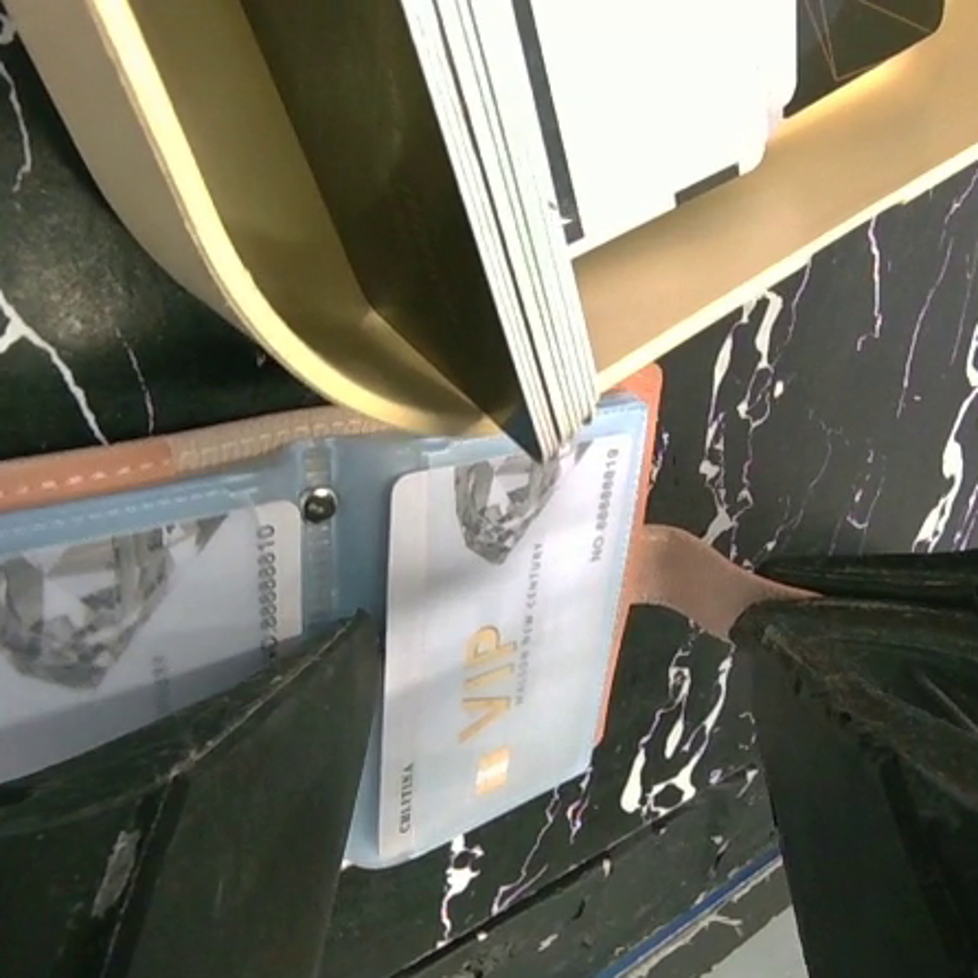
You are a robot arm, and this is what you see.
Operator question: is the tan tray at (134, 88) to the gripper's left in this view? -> Yep.
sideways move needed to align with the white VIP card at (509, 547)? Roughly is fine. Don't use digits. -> Left: nine millimetres.
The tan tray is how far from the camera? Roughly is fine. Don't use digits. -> Sixty-three millimetres.
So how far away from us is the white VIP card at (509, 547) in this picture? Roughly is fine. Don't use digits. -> One hundred sixty-one millimetres.
